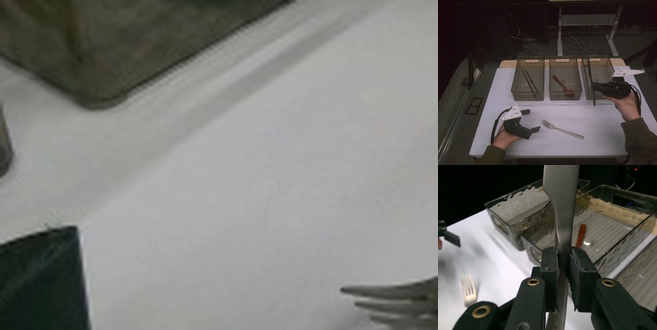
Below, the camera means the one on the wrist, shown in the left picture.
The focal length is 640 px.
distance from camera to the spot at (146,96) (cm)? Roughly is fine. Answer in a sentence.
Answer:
Its depth is about 25 centimeters.
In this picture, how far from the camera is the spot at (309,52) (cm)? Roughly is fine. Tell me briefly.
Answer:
Somewhere near 27 centimeters.
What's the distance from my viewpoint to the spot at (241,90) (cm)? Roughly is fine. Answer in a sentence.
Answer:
It's about 25 centimeters away.
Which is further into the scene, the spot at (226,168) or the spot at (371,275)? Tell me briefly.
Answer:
Probably the spot at (226,168).
